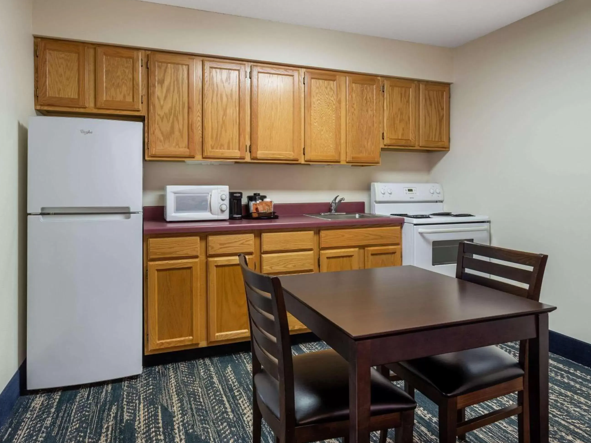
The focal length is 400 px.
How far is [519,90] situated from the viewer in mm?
3158

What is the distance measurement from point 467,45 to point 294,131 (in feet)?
6.02

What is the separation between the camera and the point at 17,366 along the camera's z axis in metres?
2.19

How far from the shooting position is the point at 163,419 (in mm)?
1988

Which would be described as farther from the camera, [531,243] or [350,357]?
[531,243]

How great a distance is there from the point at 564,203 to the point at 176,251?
105 inches

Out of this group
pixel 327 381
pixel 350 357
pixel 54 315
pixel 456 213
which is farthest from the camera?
pixel 456 213

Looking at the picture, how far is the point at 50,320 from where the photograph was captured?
226 cm

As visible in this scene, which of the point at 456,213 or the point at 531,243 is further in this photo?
the point at 456,213

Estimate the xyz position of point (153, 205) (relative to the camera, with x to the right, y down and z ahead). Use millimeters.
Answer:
(-1107, -121, 3088)

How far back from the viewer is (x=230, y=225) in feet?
8.98

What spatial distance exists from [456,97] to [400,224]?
1.43 meters

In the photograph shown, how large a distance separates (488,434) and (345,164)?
7.54 ft

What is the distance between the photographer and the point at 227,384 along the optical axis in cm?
236

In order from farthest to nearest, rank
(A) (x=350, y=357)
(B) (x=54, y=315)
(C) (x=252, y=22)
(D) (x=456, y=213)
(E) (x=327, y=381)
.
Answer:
(D) (x=456, y=213) → (C) (x=252, y=22) → (B) (x=54, y=315) → (E) (x=327, y=381) → (A) (x=350, y=357)

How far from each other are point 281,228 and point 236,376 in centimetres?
103

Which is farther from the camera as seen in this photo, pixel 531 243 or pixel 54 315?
pixel 531 243

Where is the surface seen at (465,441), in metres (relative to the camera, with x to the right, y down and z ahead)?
(0.77, 1.00, 1.84)

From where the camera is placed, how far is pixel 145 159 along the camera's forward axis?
2799 millimetres

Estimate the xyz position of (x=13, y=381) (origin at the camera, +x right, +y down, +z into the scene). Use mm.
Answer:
(-1509, 860, 2114)

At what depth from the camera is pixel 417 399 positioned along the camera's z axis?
2.23m

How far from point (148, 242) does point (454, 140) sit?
9.52 feet

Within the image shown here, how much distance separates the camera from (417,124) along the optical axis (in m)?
3.70
